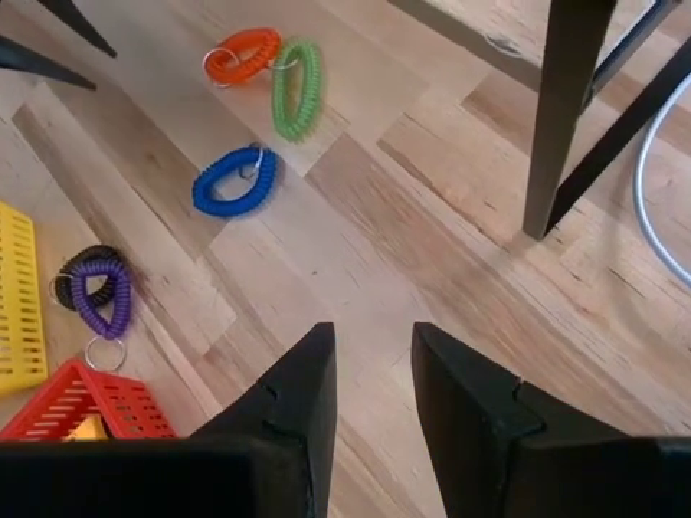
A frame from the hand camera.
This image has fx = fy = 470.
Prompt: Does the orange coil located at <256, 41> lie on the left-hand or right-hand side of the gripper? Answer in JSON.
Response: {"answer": "left"}

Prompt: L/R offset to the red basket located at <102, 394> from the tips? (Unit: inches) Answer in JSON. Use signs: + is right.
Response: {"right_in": -5.3}

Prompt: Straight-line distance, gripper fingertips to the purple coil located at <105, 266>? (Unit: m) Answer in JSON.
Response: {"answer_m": 0.257}

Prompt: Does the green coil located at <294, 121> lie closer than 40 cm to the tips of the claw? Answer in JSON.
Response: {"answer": true}

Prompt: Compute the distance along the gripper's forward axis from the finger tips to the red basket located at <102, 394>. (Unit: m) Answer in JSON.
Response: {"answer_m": 0.110}

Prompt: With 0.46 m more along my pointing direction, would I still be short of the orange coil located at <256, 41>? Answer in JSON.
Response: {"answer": false}

